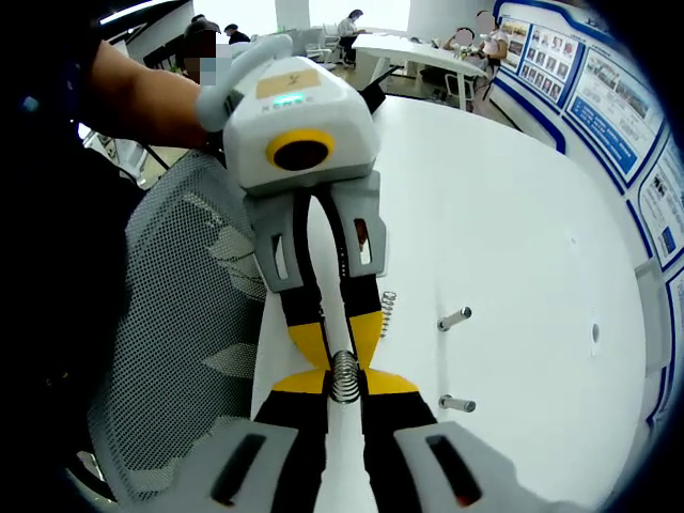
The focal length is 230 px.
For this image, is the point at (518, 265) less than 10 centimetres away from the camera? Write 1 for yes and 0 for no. 0
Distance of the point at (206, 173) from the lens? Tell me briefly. 19.5 centimetres or so.
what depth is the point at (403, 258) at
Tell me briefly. Around 28.1 centimetres.
